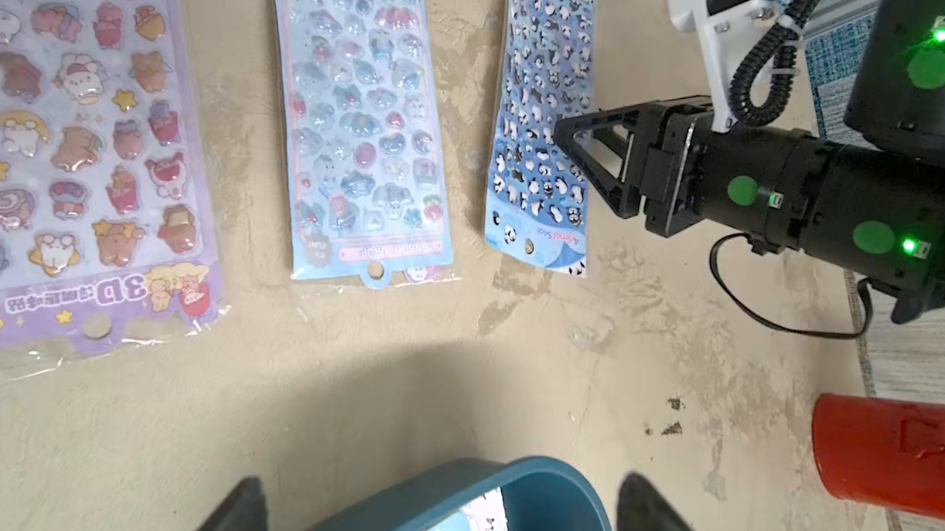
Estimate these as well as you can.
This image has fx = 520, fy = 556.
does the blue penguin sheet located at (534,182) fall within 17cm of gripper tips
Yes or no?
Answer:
no
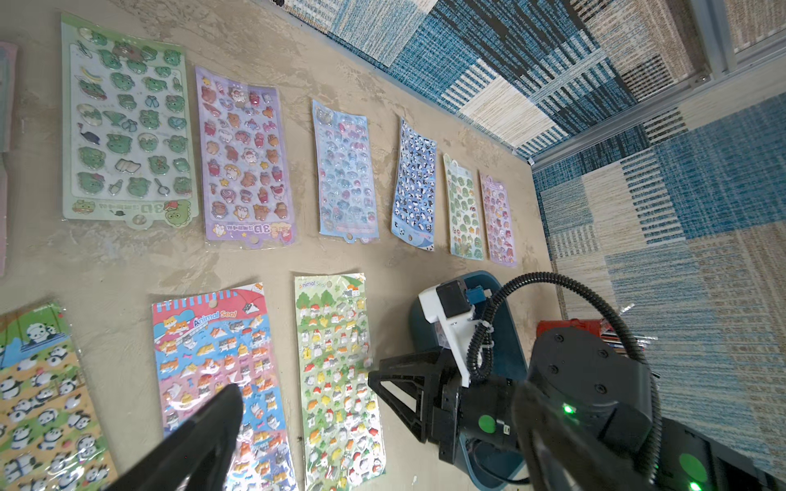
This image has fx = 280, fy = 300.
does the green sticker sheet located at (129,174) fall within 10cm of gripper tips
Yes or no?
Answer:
no
